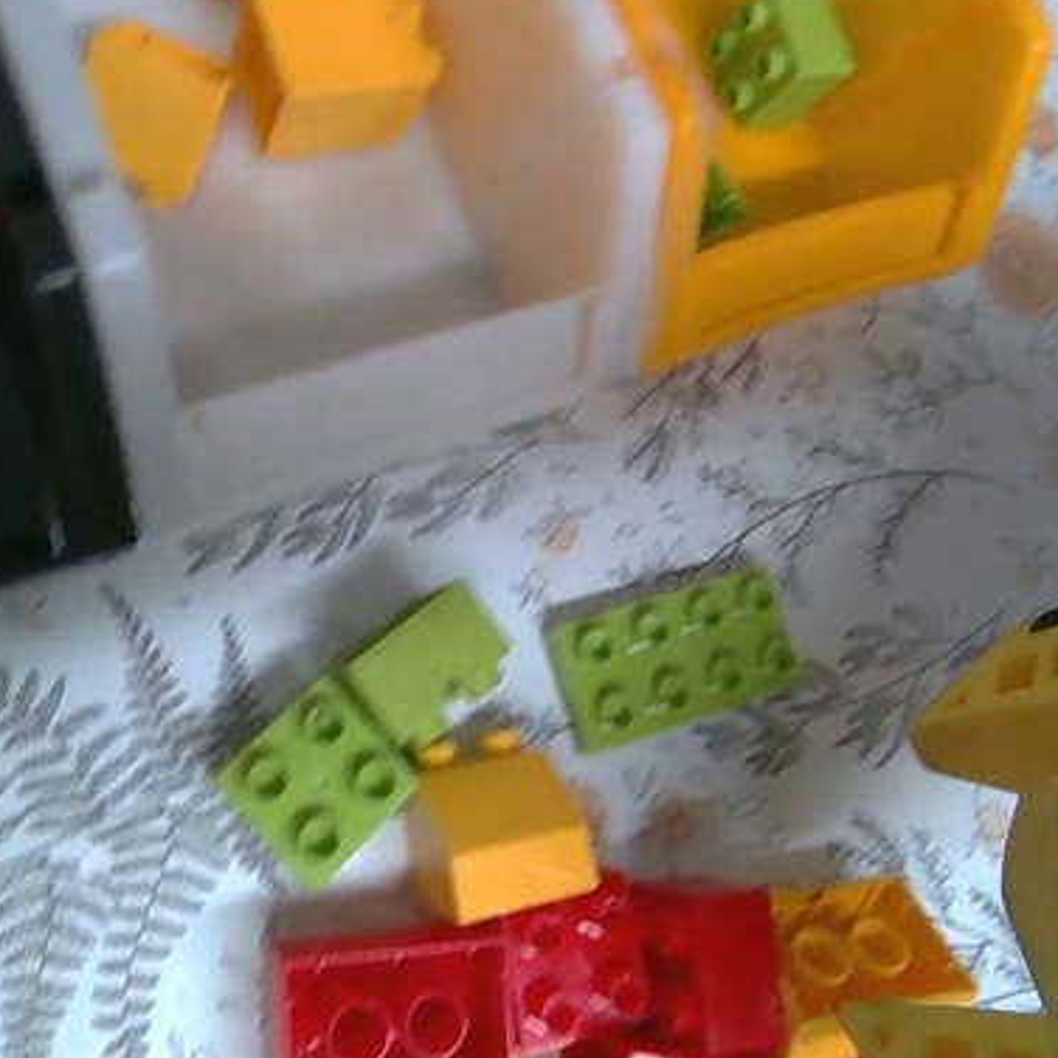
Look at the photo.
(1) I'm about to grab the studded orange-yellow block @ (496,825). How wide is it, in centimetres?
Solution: 3.8 cm.
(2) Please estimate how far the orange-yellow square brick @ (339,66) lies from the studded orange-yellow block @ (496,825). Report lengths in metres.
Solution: 0.176 m.
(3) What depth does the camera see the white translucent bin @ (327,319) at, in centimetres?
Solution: 27.6 cm.
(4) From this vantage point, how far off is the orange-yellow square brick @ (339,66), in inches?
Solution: 10.2 in.
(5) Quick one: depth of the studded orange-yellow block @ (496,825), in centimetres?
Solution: 23.0 cm.
